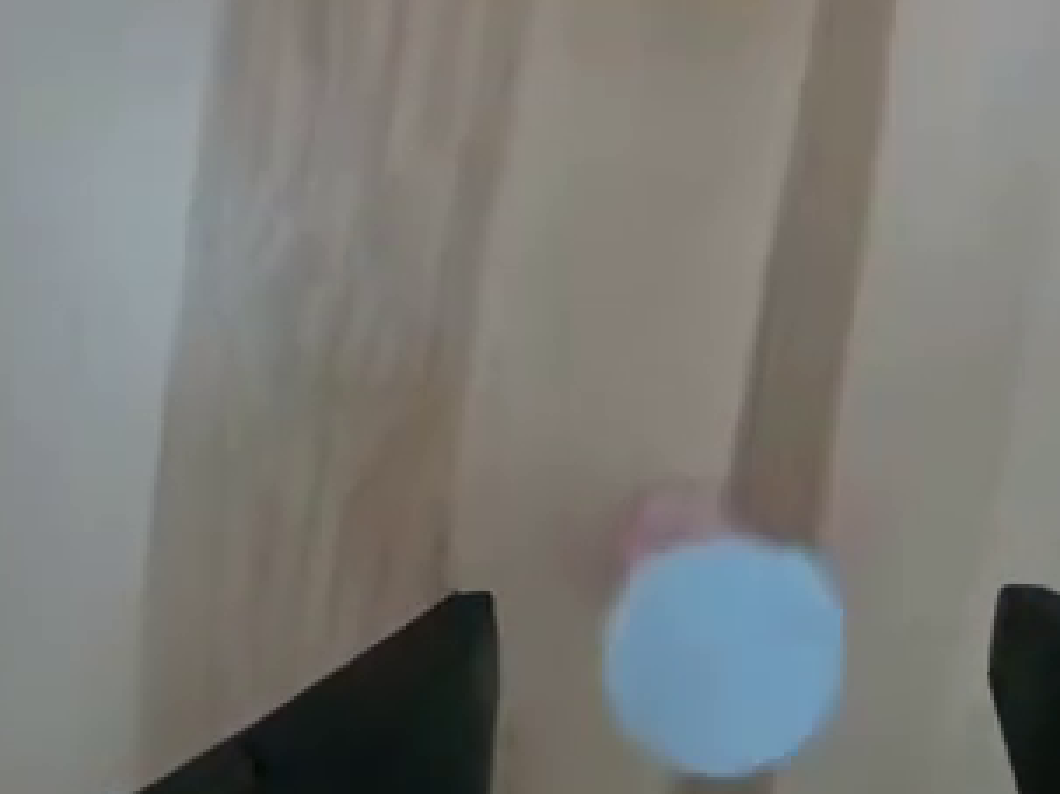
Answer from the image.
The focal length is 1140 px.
**Question:** Quick one: is the small pink bottle under 4 cm wide?
**Answer:** yes

**Question:** Give me the range from the camera to the small pink bottle.
**Answer:** 12.7 cm or so.

